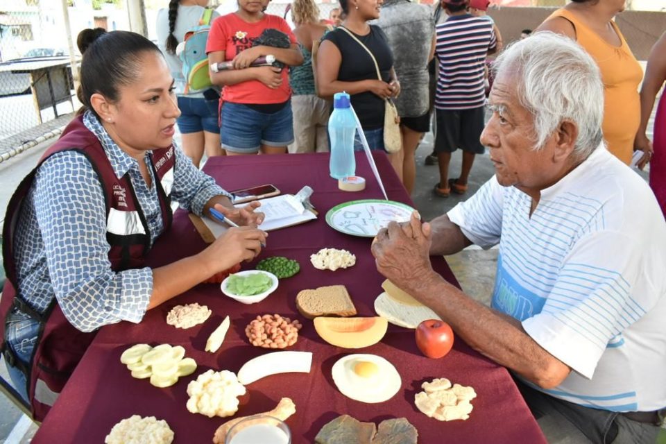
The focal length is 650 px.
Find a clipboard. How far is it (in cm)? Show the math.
Location: (273, 214)
Opposite edges: (197, 229), (311, 205)
Apparent size = sqrt((311 - 197)**2 + (229 - 205)**2) = 116 px
Actual size ~ 30.7 cm
Distance from the camera = focal length * actual size / apparent size = 650 * 30.7 / 116 = 172.0 cm
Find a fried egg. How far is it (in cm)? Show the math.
Location: (366, 378)
Opposite edges: (331, 370), (401, 385)
Apparent size = sqrt((401 - 331)**2 + (385 - 370)**2) = 72 px
Actual size ~ 12.1 cm
Distance from the camera = focal length * actual size / apparent size = 650 * 12.1 / 72 = 109.2 cm
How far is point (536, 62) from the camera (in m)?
1.201
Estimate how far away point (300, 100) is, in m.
3.246
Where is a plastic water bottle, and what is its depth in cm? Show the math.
Location: (342, 137)
Opposite edges: (341, 92), (342, 177)
Apparent size = sqrt((342 - 341)**2 + (177 - 92)**2) = 85 px
Actual size ~ 27.7 cm
Distance from the camera = focal length * actual size / apparent size = 650 * 27.7 / 85 = 211.8 cm
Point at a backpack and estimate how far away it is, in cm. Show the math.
Location: (196, 55)
Opposite edges: (193, 89), (204, 10)
Apparent size = sqrt((204 - 193)**2 + (89 - 10)**2) = 80 px
Actual size ~ 34.1 cm
Distance from the camera = focal length * actual size / apparent size = 650 * 34.1 / 80 = 277.1 cm
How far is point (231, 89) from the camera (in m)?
2.575
